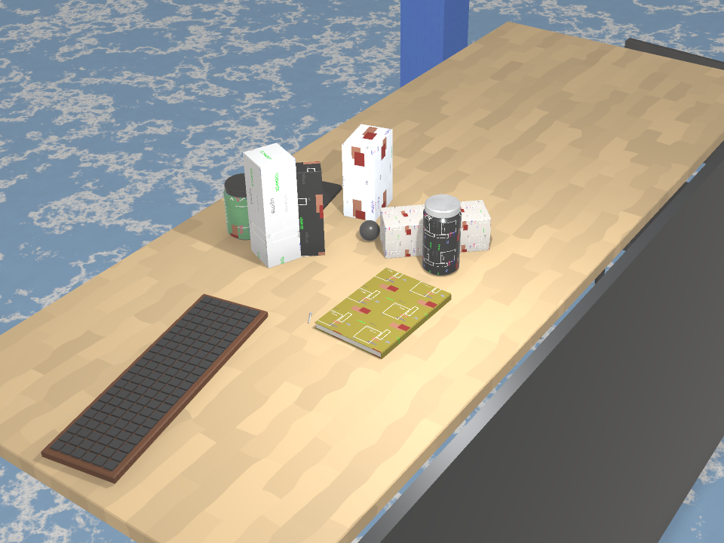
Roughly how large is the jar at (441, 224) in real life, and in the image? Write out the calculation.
True size: about 14.5 cm
Edges: (440, 274), (443, 194)
Size in the image = sqrt((443 - 440)^2 + (274 - 194)^2) = 80 px
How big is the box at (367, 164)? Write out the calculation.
True size: about 18.4 cm
Edges: (367, 125), (367, 219)
Size in the image = 219 - 125 = 94 px
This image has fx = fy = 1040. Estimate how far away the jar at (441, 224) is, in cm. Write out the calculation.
Depth = focal length * true size / size in the image = 1040 * 14.5 / 80 = 188.5 cm
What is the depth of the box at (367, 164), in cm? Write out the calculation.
Depth = focal length * true size / size in the image = 1040 * 18.4 / 94 = 203.6 cm
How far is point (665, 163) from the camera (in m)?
2.228
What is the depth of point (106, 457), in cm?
149.4
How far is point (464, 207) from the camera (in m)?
1.953
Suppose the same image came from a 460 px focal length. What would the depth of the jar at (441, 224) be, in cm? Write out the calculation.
Depth = focal length * true size / size in the image = 460 * 14.5 / 80 = 83.4 cm
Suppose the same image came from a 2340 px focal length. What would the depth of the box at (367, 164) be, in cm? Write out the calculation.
Depth = focal length * true size / size in the image = 2340 * 18.4 / 94 = 458.0 cm
